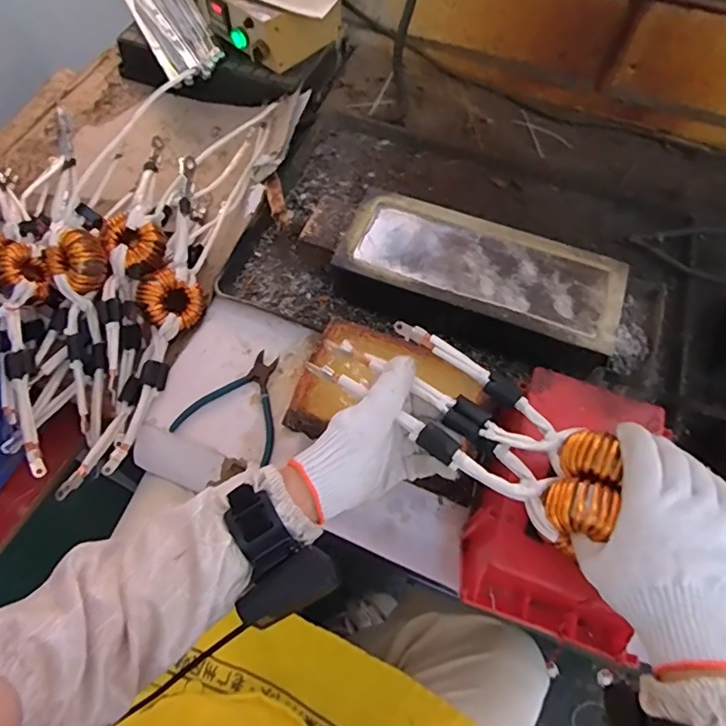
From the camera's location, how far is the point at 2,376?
1.965ft

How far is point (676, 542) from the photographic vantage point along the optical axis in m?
0.339

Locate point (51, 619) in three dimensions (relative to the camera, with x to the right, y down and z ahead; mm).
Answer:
(-179, 148, 298)

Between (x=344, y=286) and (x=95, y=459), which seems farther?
(x=344, y=286)

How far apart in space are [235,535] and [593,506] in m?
0.260

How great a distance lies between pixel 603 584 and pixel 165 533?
1.001ft

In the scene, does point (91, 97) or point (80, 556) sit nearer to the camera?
point (80, 556)

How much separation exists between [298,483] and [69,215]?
0.483 m

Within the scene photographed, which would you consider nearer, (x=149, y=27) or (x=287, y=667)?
(x=287, y=667)

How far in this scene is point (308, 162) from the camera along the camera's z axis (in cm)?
81.9

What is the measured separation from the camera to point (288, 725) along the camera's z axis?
19.77 inches

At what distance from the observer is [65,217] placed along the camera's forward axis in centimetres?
63.6

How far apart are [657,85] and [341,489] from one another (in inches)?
35.88

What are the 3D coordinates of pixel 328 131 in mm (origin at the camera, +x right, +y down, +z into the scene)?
(-57, -382, 854)

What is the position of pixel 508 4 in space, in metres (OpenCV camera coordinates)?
(0.238, -0.585, 0.845)

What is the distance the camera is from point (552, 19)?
0.851 meters

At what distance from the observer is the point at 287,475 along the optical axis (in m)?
0.396

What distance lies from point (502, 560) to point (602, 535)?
10.3 centimetres

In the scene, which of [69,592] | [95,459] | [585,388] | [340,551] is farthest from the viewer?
[340,551]

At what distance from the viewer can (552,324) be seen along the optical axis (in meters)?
0.593

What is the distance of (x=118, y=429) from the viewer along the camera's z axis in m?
0.602

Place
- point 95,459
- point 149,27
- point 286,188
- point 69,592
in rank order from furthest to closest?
point 149,27, point 286,188, point 95,459, point 69,592

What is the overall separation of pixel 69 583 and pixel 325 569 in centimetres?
16.5
